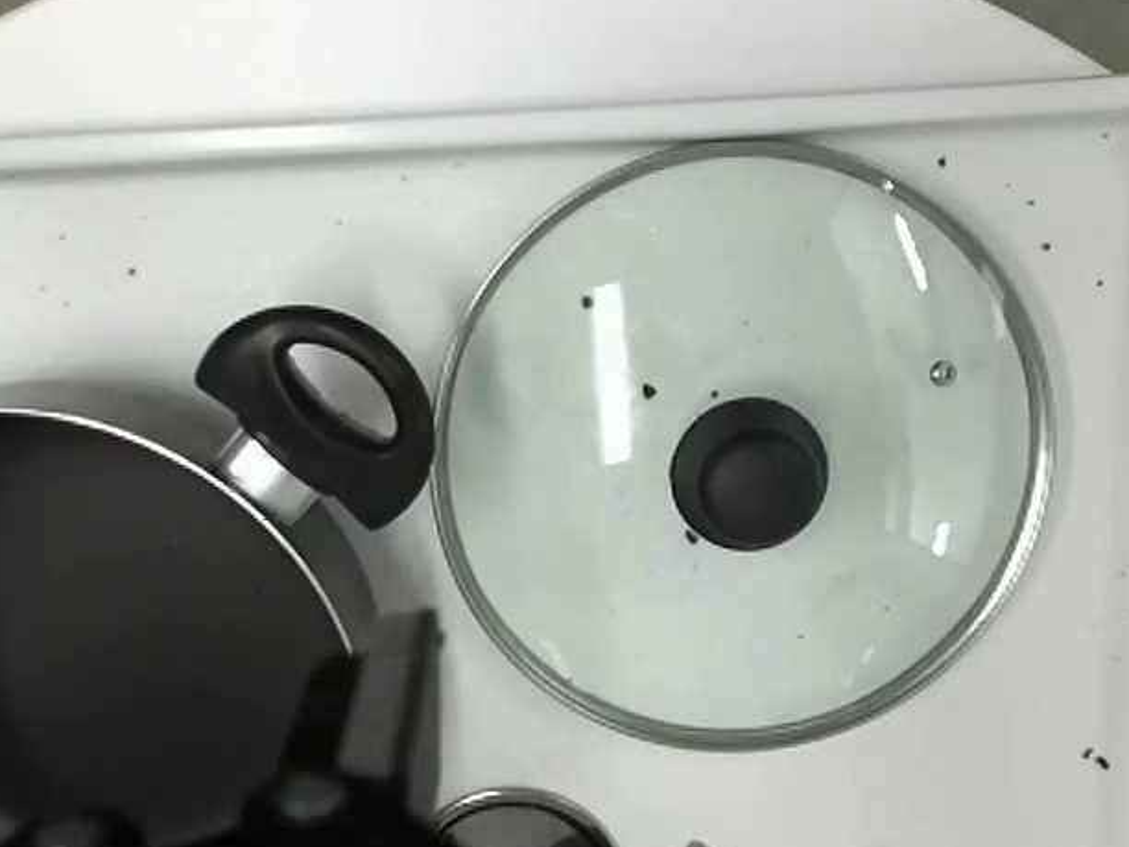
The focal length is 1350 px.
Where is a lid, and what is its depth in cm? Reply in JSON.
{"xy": [731, 598], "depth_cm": 56.7}
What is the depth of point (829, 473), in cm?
53.7
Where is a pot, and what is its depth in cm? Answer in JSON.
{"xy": [48, 637], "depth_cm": 57.8}
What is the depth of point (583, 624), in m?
0.571
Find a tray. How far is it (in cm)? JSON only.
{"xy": [360, 131], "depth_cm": 51.0}
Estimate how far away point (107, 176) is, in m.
0.535
